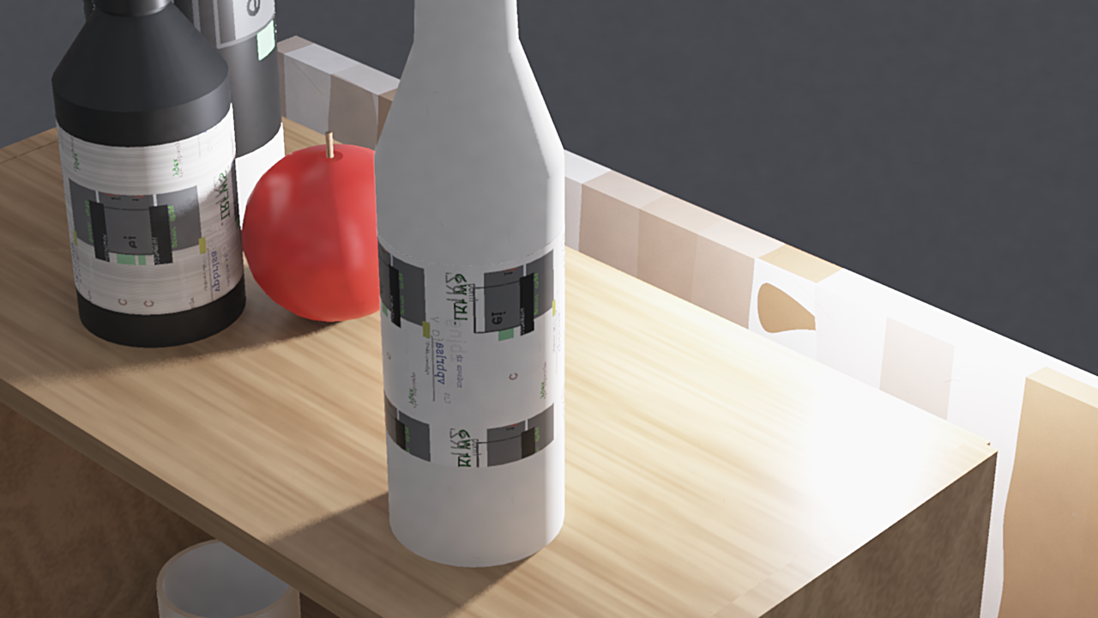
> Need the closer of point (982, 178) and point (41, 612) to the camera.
point (41, 612)
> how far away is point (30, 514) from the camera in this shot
114.7 centimetres
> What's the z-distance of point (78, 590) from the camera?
118.8 centimetres
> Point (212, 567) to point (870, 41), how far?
296.8 centimetres
